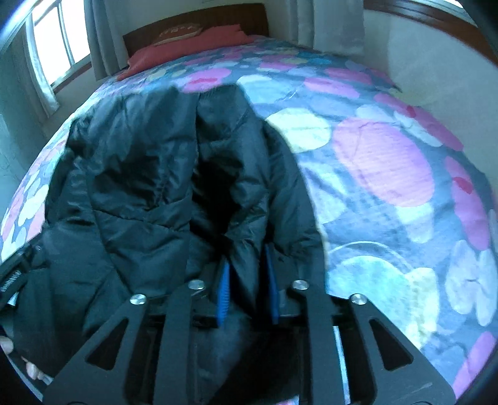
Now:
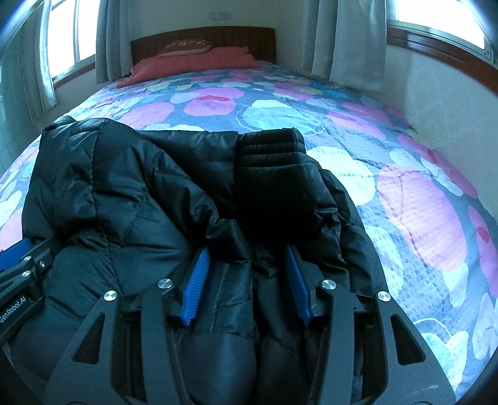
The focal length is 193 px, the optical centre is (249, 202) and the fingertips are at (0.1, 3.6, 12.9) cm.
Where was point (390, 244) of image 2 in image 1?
[335, 177]
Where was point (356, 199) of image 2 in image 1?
[309, 146]
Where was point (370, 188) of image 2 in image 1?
[325, 137]
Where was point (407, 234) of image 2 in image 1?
[355, 170]
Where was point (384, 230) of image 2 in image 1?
[330, 166]
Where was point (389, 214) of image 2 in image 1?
[340, 155]
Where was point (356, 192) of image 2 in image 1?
[311, 140]
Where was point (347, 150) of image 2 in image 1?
[311, 109]
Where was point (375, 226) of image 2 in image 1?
[321, 163]
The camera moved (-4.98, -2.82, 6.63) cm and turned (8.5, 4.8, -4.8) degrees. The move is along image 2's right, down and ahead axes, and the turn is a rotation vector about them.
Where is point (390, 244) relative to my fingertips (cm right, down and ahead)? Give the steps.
Same point in image 1: (335, 177)
Lens distortion: too large to triangulate
Depth by eye ≈ 13.6 cm
Right of the camera ≈ 12.7 cm
Down from the camera ≈ 3.8 cm
From the fingertips = (right, down, depth) - fingertips = (12.7, 3.8, 13.6) - (0.1, 3.6, 12.9) = (12.6, 0.2, 0.7) cm
Between the fingers? no
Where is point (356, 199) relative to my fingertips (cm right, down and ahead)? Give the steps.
Same point in image 1: (309, 146)
Lens distortion: too large to triangulate
Depth by eye ≈ 17.5 cm
Right of the camera ≈ 10.9 cm
Down from the camera ≈ -0.2 cm
From the fingertips = (right, down, depth) - fingertips = (10.9, -0.2, 17.5) - (0.1, 3.6, 12.9) = (10.8, -3.8, 4.6) cm
Between the fingers? no
